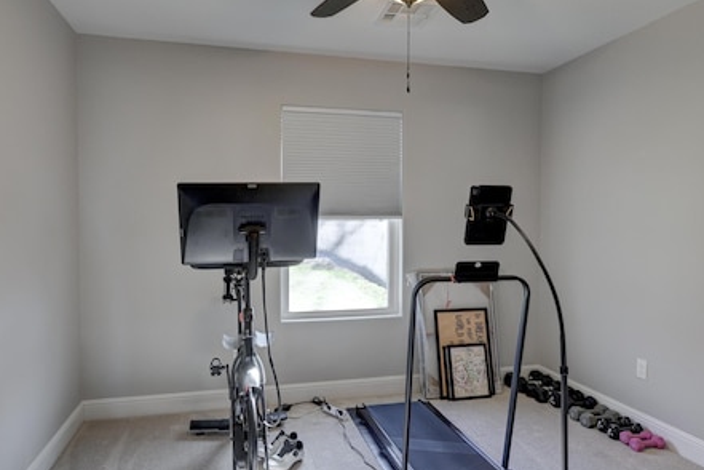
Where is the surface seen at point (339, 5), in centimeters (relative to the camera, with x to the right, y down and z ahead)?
(-5, -108, 253)

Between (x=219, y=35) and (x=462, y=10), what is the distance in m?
1.85

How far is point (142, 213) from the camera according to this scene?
147 inches

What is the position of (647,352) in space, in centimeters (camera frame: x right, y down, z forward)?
(191, 76, 321)

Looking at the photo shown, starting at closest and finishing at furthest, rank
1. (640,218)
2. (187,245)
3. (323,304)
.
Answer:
(187,245)
(640,218)
(323,304)

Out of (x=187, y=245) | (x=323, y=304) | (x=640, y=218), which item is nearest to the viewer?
(x=187, y=245)

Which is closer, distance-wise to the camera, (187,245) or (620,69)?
(187,245)

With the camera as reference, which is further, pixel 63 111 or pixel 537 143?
pixel 537 143

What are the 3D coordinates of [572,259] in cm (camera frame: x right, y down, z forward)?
(174, 20, 399)

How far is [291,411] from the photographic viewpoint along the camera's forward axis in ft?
12.2

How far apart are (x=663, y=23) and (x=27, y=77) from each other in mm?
3574

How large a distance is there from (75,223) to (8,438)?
1.53 metres

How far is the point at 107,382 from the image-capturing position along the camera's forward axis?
12.1 ft

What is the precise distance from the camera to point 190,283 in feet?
12.5

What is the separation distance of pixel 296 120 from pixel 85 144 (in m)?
1.42

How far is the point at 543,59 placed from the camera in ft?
13.2

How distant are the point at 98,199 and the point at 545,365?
12.1 feet

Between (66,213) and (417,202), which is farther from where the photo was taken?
(417,202)

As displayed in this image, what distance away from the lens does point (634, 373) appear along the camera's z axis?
3.32 m

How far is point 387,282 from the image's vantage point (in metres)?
4.18

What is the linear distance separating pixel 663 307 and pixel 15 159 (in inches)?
143

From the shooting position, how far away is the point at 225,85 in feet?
12.6

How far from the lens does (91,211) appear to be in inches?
145
